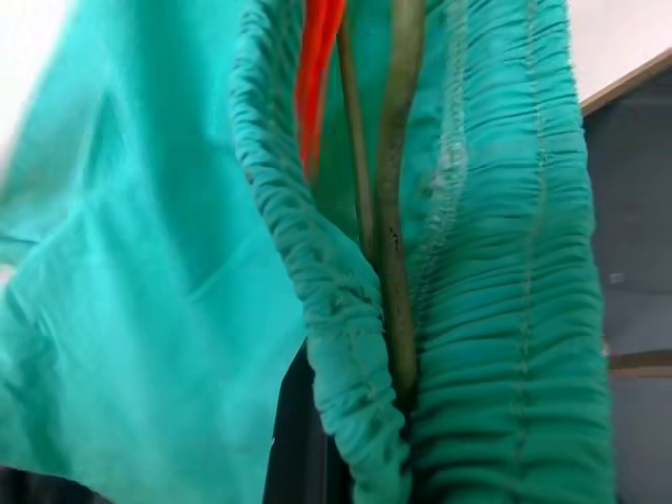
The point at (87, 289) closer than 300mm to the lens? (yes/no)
yes

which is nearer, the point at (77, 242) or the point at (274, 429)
the point at (274, 429)

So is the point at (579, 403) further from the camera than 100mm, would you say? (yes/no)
no

